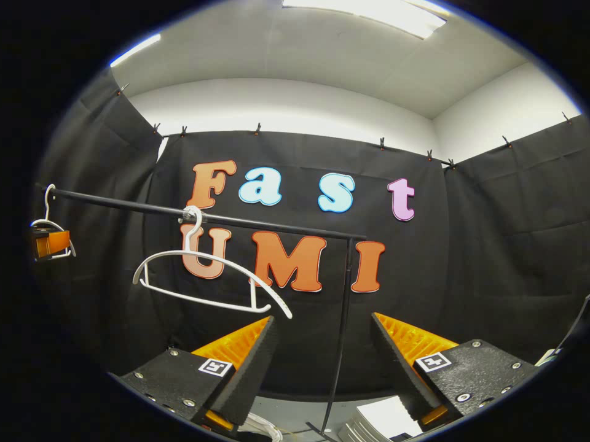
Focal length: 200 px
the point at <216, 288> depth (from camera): 985 mm
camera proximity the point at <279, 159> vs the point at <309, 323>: the point at <309, 323>
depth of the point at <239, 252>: 1024 mm
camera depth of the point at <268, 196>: 1110 mm
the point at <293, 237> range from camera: 1050 mm
